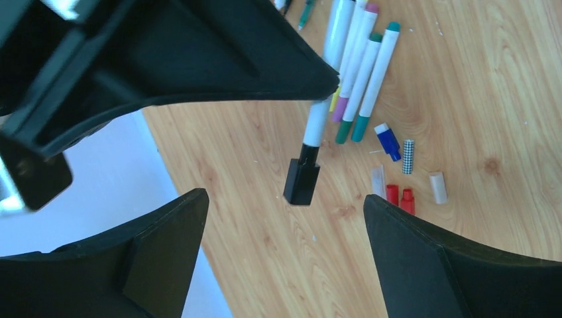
[request] Next: the point at column 164, row 61 or the point at column 115, row 144, which is closer to the camera?
[reply] The point at column 164, row 61.
[request] Ranking the point at column 286, row 86 and the point at column 29, row 247 by distance from the camera, which comes out farther?
[reply] The point at column 29, row 247.
[request] how far is the point at column 286, row 86 from the point at column 29, row 247 in real life
[reply] 60.1 centimeters.
[request] does the point at column 472, row 210 sit further than 70 centimeters away from the lens
Yes or no?
[reply] No.
[request] what depth is the point at column 531, row 200 at
[reply] 24.3 centimeters.
[request] What distance separates the point at column 30, row 85 from the camera?
[reply] 9.6 centimeters.
